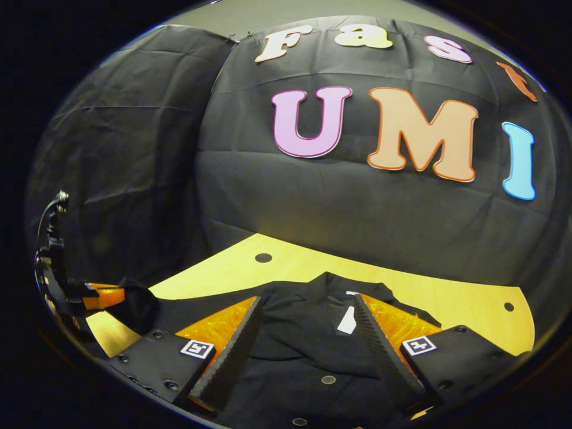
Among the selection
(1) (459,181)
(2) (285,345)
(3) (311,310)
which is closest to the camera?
(2) (285,345)

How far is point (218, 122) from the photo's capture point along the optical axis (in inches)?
31.92

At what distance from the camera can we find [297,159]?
0.670 m

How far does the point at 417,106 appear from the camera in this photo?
16.56 inches

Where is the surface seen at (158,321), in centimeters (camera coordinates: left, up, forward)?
(28.5, -24.6, 29.2)

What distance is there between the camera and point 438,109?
0.386 metres

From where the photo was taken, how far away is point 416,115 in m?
0.434

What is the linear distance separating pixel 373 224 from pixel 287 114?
540mm

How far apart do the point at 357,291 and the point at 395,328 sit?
0.403 meters

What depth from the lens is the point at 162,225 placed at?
836 mm

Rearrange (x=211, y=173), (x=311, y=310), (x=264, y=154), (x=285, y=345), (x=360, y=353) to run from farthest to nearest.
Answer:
1. (x=211, y=173)
2. (x=264, y=154)
3. (x=311, y=310)
4. (x=285, y=345)
5. (x=360, y=353)

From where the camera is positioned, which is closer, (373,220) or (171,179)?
(373,220)

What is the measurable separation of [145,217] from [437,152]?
115.4 cm

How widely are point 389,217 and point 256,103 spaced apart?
710 millimetres

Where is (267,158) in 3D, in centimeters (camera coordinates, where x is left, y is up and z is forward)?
(7.1, 24.6, 72.6)

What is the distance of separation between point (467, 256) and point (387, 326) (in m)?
0.649

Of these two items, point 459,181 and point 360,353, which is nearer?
point 360,353

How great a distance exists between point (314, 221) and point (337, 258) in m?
0.168

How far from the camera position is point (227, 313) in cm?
11.1

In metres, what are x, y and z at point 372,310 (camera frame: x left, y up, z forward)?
(-0.056, -0.071, 0.106)

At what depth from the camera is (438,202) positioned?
0.470 metres

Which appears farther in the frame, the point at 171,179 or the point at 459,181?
the point at 171,179

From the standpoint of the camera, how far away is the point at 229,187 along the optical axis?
2.810ft
